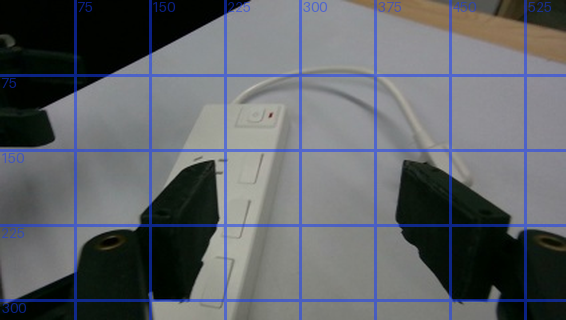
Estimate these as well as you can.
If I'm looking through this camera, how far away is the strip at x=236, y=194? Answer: Approximately 21.8 cm.
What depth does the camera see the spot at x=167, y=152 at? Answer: 29.2 cm from the camera.
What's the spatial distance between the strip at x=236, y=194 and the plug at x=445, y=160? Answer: About 14.7 cm, straight-line.
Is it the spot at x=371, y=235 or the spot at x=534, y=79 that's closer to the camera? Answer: The spot at x=371, y=235, it seems.
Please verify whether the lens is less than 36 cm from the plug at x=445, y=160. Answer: Yep.
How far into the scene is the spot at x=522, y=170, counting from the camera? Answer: That's 21.6 cm.
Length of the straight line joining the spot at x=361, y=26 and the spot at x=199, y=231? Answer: About 37.7 cm apart.
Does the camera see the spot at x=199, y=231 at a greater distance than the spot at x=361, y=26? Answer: Nope.
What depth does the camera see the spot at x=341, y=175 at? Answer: The depth is 24.1 cm.
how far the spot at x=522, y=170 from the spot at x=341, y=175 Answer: approx 13.4 cm
